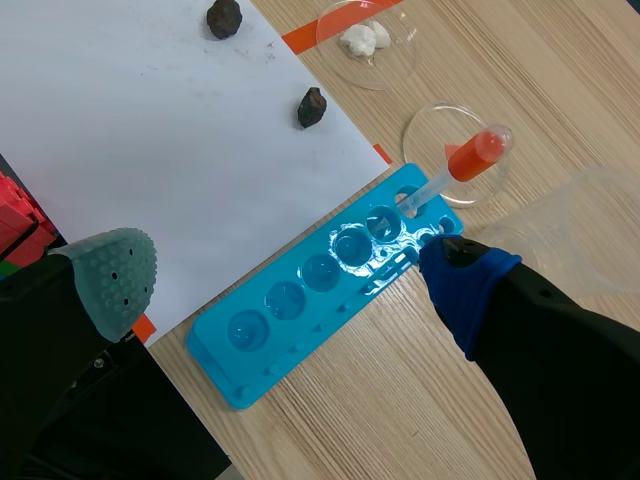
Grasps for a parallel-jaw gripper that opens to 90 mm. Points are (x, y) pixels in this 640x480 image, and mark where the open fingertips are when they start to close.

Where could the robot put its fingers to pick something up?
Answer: [[342, 72], [384, 14]]

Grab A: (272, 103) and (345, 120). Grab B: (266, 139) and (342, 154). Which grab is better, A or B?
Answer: A

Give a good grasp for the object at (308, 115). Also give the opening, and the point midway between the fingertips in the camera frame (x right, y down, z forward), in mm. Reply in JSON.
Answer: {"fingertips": [[283, 107], [335, 117]], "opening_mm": 40, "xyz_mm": [-13, -95, 297]}

